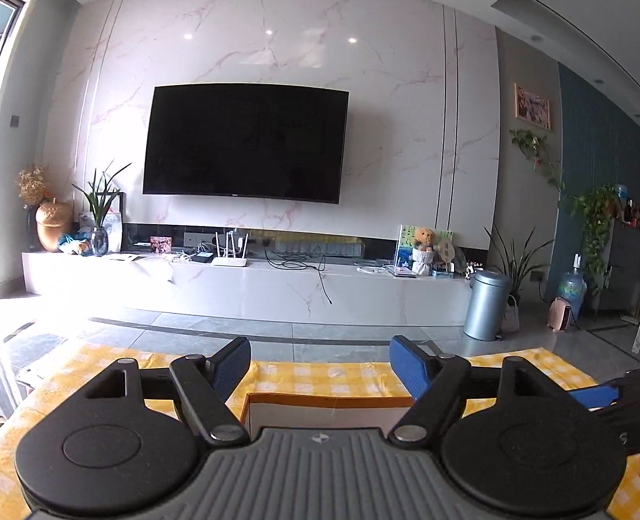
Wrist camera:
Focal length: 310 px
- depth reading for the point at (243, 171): 5.4 feet
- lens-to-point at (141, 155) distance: 5.5 feet
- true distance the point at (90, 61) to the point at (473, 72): 9.0 feet
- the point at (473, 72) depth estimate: 5.7 feet
